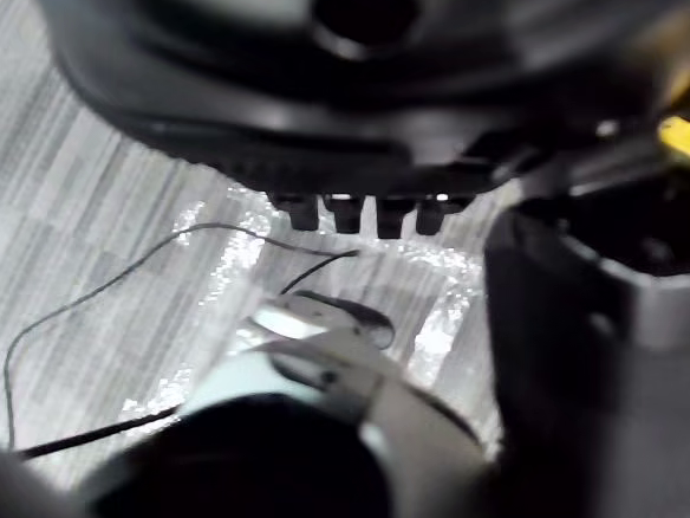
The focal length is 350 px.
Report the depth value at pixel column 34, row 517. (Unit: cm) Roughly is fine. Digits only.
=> 5
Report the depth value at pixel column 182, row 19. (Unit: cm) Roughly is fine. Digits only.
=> 4
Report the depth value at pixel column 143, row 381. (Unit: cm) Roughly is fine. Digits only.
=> 68
